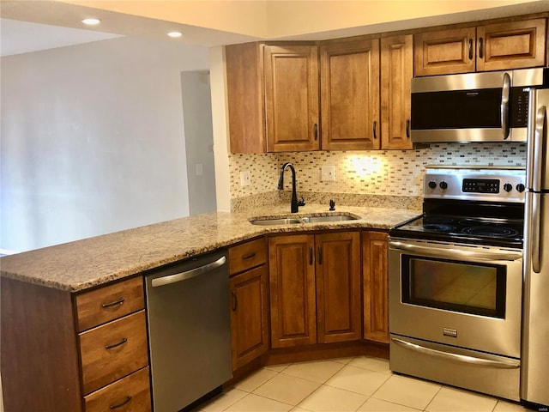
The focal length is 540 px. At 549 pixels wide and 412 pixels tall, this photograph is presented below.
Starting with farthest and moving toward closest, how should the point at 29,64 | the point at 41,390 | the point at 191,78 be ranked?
the point at 29,64 > the point at 191,78 > the point at 41,390

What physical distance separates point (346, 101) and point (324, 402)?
6.14 feet

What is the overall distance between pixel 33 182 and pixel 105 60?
190 centimetres

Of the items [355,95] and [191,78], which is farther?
[191,78]

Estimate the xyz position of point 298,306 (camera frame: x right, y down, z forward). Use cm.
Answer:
(15, 63, 335)

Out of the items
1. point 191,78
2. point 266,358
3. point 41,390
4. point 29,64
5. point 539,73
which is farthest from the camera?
point 29,64

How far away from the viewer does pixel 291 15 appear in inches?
134

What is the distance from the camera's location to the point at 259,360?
11.1ft

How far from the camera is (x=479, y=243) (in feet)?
9.21

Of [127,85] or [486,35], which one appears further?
[127,85]

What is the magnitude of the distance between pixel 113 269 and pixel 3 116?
4954 mm

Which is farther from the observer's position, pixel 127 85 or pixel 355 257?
pixel 127 85

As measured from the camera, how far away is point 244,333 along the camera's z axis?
10.3ft

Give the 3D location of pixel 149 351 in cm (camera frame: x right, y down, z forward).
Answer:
(-58, 67, 250)

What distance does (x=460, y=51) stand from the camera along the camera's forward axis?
3125mm

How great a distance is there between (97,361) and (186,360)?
553 millimetres

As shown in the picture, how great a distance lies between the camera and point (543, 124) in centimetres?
249

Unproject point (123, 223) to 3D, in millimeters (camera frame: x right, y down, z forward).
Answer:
(-1483, 173, 5324)

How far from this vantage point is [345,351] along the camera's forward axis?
3.47 m

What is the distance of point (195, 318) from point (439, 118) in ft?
5.92

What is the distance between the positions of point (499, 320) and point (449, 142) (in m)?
1.13

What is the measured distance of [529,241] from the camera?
261cm

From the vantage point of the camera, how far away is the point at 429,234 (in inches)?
117
